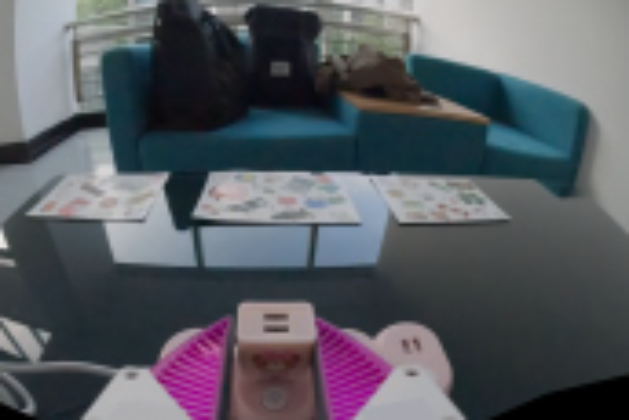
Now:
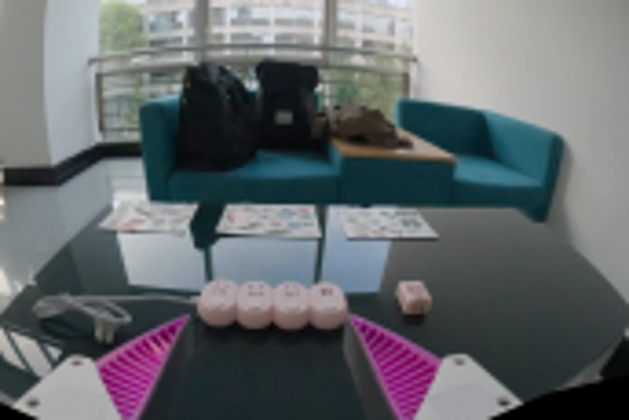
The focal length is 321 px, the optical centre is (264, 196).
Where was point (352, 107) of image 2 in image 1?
[367, 53]
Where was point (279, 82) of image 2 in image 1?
[274, 28]
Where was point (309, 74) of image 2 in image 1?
[308, 21]
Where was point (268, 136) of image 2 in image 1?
[263, 90]
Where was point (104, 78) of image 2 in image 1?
[81, 45]
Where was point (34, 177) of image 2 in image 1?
[7, 154]
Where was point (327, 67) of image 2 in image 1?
[324, 24]
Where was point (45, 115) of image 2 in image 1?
[17, 87]
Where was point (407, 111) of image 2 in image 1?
[421, 68]
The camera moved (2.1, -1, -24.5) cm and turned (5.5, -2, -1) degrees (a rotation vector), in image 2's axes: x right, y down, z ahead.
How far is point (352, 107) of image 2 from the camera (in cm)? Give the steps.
Same point in image 1: (367, 53)
Lens distortion: too large to triangulate
Estimated depth ≈ 116.8 cm
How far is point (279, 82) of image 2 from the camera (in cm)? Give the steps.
Same point in image 1: (274, 28)
Lens distortion: too large to triangulate
Estimated depth ≈ 145.6 cm
